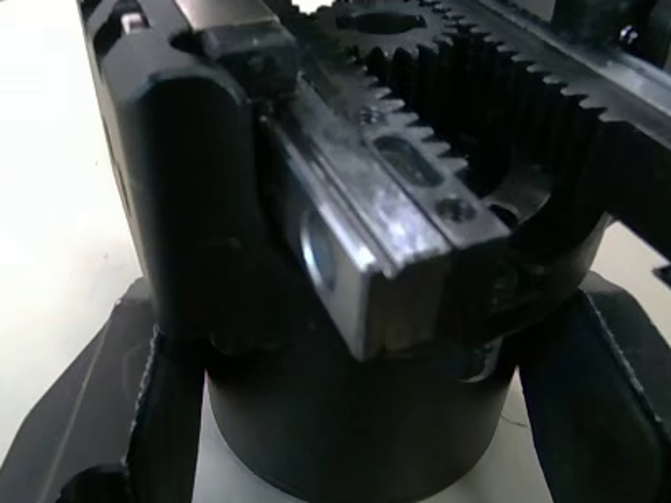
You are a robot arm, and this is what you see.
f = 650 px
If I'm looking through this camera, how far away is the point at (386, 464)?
~8.2 centimeters

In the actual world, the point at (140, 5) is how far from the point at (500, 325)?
~4.7 centimeters

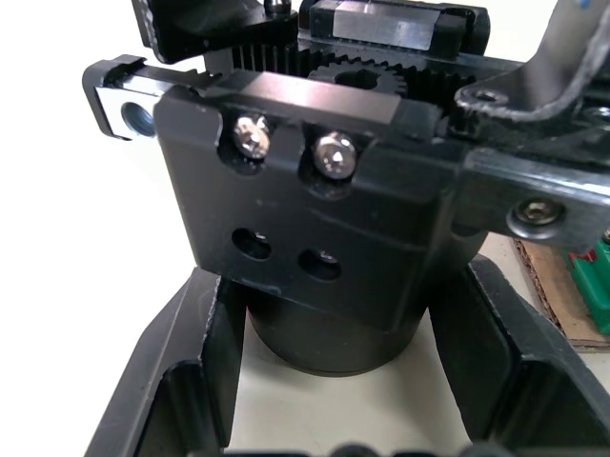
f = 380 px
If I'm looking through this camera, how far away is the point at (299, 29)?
~7.9 centimeters

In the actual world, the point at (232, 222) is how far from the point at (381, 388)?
~5.6 centimeters

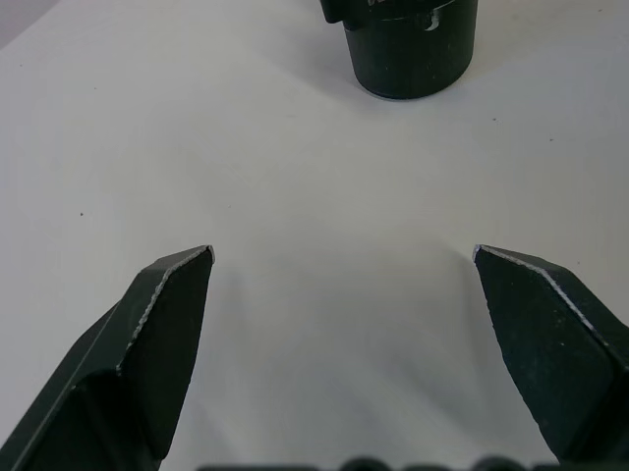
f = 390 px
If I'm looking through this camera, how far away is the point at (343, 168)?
~14.1 centimeters

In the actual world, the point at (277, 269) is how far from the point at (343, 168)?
~4.4 centimeters

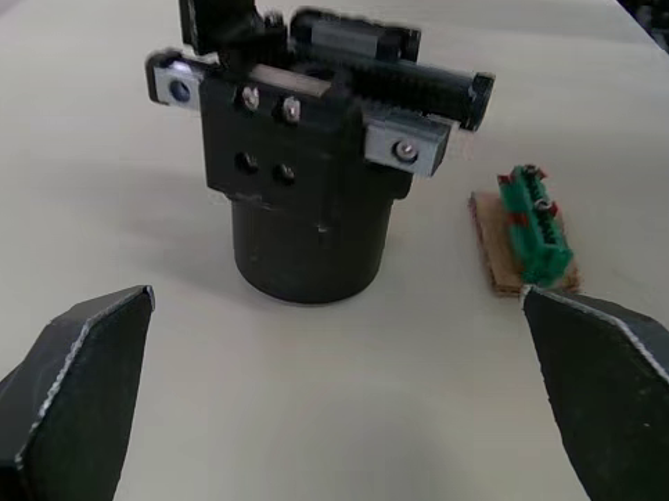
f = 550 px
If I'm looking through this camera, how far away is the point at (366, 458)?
~12.6 centimeters

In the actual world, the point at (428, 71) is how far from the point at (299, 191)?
~4.6 centimeters

